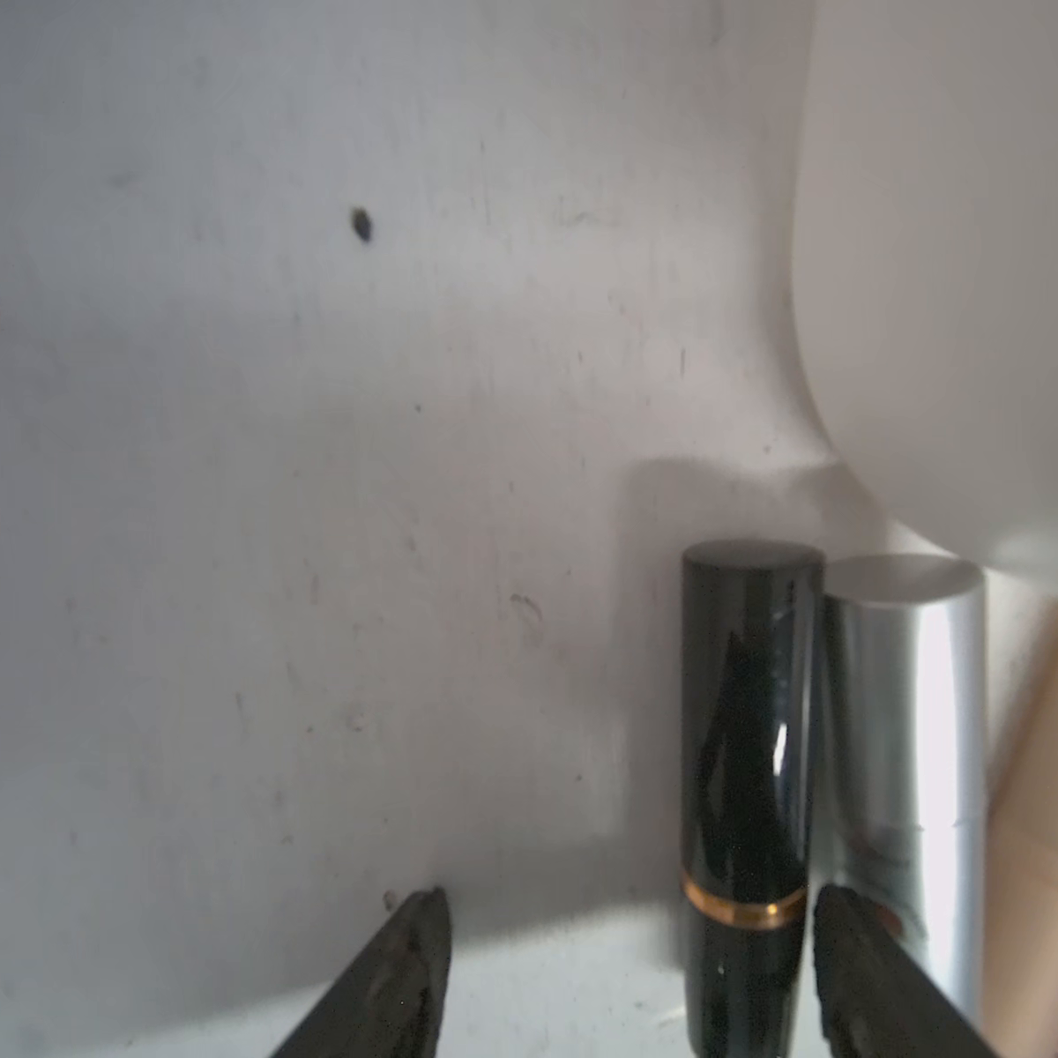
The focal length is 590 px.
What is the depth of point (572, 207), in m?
0.080
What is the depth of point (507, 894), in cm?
10.1
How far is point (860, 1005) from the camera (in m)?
0.072
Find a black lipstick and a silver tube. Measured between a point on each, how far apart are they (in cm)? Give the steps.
Black lipstick: pixel (754, 655), depth ≈ 7.9 cm
Silver tube: pixel (906, 604), depth ≈ 8.1 cm
Offset in the image plane ≈ 2.2 cm
Depth offset = 8.1 − 7.9 = 0.2 cm
Total distance = √(offset in the image plane² + depth offset²) = √(2.2² + 0.2²) = 2.2 cm
